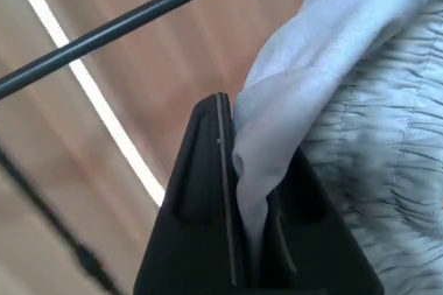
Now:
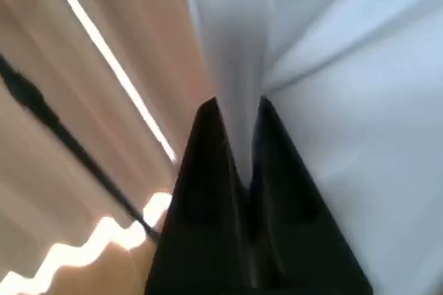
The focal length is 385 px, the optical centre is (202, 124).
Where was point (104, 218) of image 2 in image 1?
out of view
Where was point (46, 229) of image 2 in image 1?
out of view
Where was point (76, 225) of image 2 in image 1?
out of view
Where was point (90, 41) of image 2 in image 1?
[148, 191]
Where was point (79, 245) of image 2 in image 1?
out of view
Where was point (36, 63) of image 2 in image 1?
[100, 209]
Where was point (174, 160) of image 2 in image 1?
out of view
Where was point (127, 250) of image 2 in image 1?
out of view
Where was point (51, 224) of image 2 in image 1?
out of view
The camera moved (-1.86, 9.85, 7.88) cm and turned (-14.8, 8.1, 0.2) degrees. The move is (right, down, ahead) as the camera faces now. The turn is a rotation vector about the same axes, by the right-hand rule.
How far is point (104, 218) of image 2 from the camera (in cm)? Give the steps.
Same point in image 1: out of view, so can't triangulate
Estimated depth ≈ 123.7 cm
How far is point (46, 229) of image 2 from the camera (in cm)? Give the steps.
Same point in image 1: out of view, so can't triangulate
Estimated depth ≈ 114.3 cm
